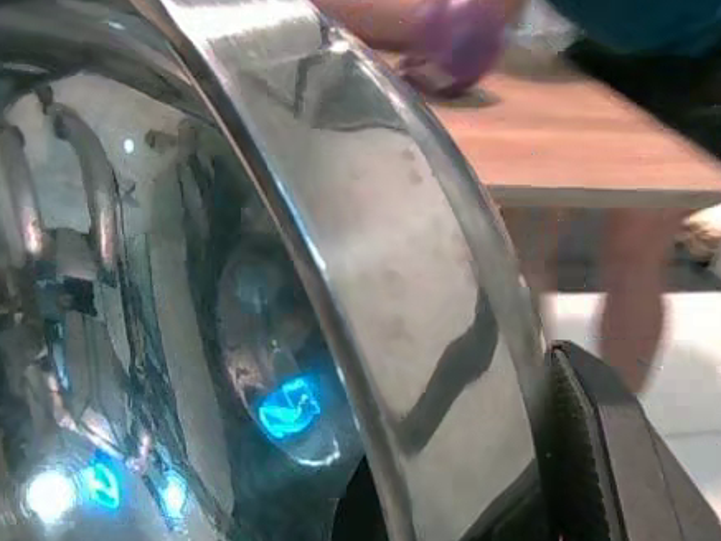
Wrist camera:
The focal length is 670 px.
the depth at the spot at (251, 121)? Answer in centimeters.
6.2 centimeters
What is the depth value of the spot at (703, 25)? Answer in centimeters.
81.5 centimeters
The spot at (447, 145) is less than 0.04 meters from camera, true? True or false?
false
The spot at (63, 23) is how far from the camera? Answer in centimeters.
12.4 centimeters
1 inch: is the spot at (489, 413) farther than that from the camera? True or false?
true
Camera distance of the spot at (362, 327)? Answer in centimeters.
6.0 centimeters
